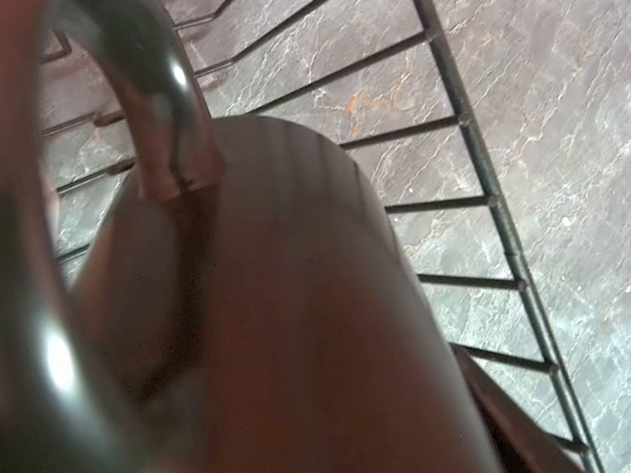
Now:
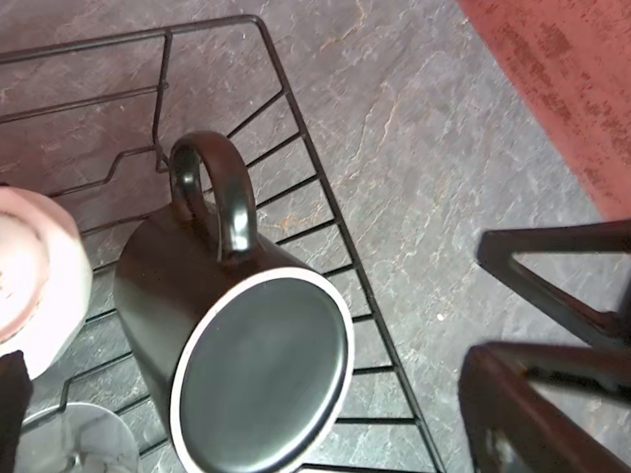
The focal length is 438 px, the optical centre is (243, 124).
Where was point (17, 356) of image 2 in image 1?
moved
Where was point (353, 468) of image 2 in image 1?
hidden
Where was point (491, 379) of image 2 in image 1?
on the gripper
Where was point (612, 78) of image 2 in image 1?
out of view
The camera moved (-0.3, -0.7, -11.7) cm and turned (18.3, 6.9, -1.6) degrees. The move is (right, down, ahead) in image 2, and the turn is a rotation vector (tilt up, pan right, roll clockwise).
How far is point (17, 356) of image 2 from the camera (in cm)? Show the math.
Same point in image 1: it moved, so can't triangulate
Depth by eye ≈ 9.1 cm
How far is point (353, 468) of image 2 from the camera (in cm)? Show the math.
Same point in image 1: hidden, so can't triangulate
Depth by eye ≈ 31.5 cm
